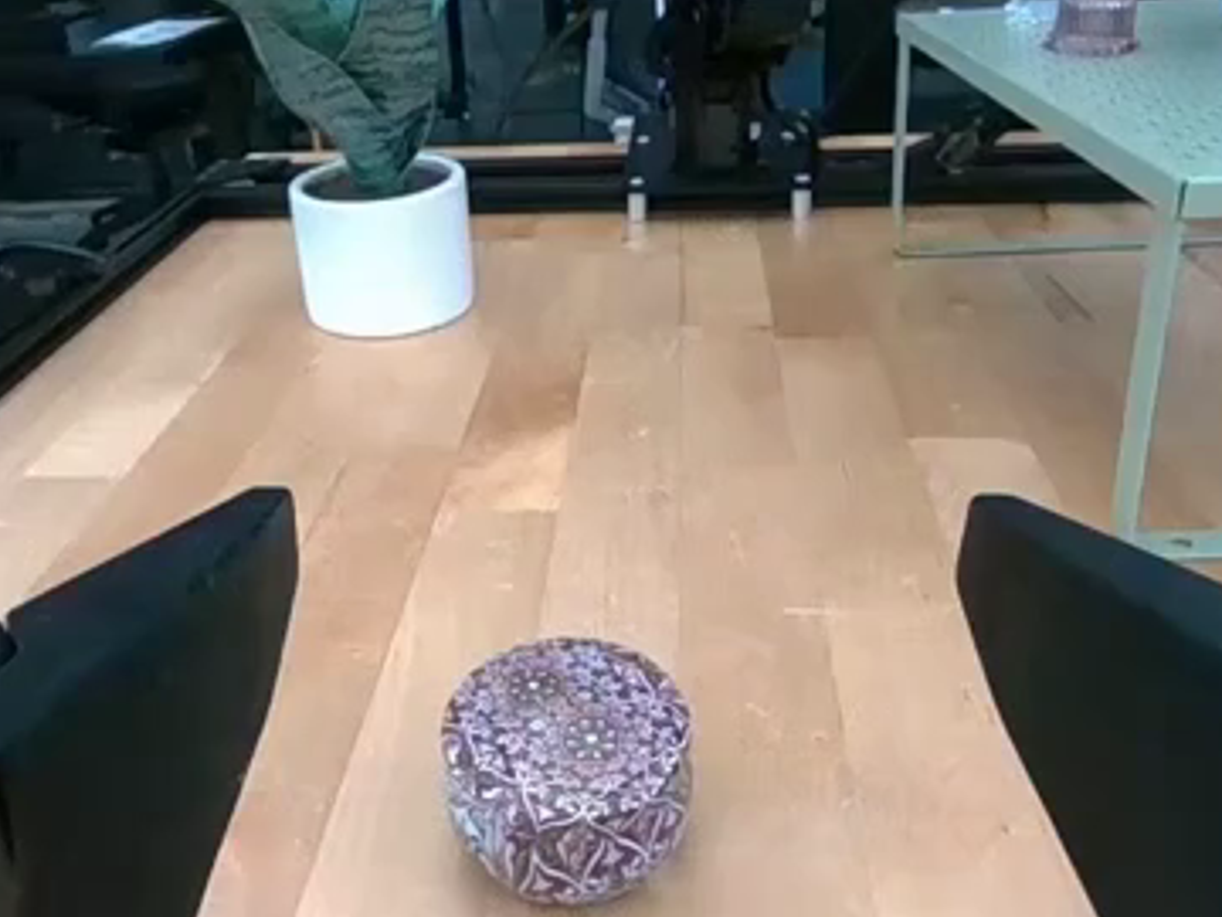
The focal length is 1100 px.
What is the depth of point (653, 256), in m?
0.677
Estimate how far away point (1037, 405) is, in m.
0.481
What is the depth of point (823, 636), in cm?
35.4
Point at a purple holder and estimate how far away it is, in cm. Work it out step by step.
Location: (568, 769)
Edge pixels: (446, 772), (690, 772)
Span in the image = 690 − 446 = 244 px
Physical span ≈ 6.0 cm
Depth = focal length × physical span / span in the image = 1100 × 6.0 / 244 = 27.0 cm
